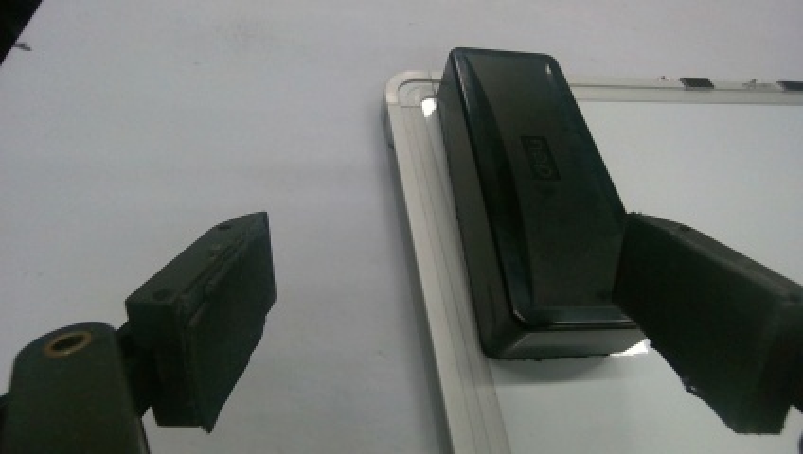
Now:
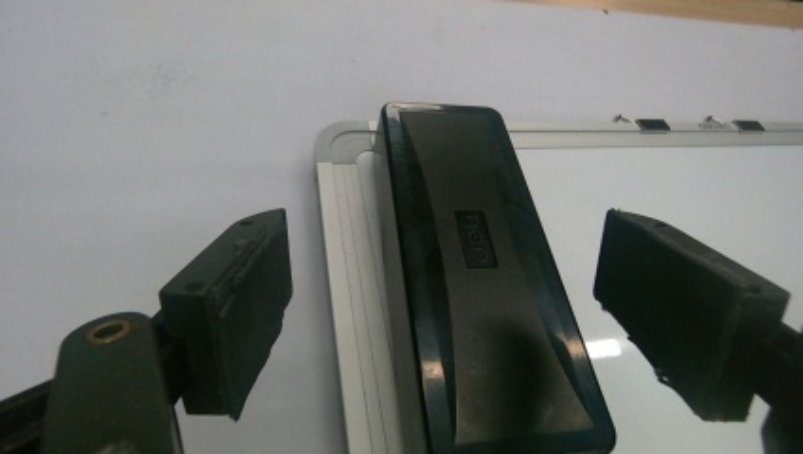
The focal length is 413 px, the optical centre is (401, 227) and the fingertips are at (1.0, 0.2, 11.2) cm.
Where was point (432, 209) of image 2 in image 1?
[500, 133]
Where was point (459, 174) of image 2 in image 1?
[522, 107]
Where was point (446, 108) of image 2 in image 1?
[508, 54]
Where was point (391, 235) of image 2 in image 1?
[462, 158]
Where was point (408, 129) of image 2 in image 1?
[474, 68]
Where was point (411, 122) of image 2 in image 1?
[477, 63]
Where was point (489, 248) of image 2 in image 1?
[552, 166]
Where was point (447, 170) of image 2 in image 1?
[511, 103]
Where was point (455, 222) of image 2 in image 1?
[521, 144]
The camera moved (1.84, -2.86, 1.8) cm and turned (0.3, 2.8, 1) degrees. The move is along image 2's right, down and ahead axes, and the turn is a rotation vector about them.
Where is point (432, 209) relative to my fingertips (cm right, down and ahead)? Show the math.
In image 1: (500, 133)
Lens distortion: small
With the camera's turn undone = (500, 133) rotated by (-0.3, -2.8, -1) degrees = (477, 135)
Shift in y = 135 - 209 = -74 px
Pixels from centre = 135 - 227 = -92 px
Depth = (focal length × move down - pixels from centre × move ahead) / shift = (413 × (-2.86) - (-92) × 1.8) / (-74) = (-1181.18 - (-165.6)) / (-74) = -1015.58 / (-74) = 13.7 cm
Right of the camera = (x - centre x) × depth / focal length = (432 - 401) × 13.7 / 413 = 1.0 cm
Down from the camera = (y - centre y) × depth / focal length = (209 - 227) × 13.7 / 413 = -0.6 cm
From the fingertips = (right, down, depth) - fingertips = (1.0, -0.6, 13.7) - (1.0, 0.2, 11.2) = (0.0, -0.8, 2.5) cm
Between the fingers? no
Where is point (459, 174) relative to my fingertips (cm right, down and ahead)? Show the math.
In image 1: (522, 107)
Lens distortion: small
With the camera's turn undone = (522, 107) rotated by (-0.3, -2.8, -1) degrees = (498, 109)
Shift in y = 109 - 174 = -65 px
Pixels from centre = 109 - 227 = -118 px
Depth = (focal length × move down - pixels from centre × move ahead) / shift = (413 × (-2.86) - (-118) × 1.8) / (-65) = (-1181.18 - (-212.4)) / (-65) = -968.78 / (-65) = 14.9 cm
Right of the camera = (x - centre x) × depth / focal length = (459 - 401) × 14.9 / 413 = 2.1 cm
Down from the camera = (y - centre y) × depth / focal length = (174 - 227) × 14.9 / 413 = -1.9 cm
From the fingertips = (right, down, depth) - fingertips = (2.1, -1.9, 14.9) - (1.0, 0.2, 11.2) = (1.1, -2.1, 3.7) cm
Between the fingers? no
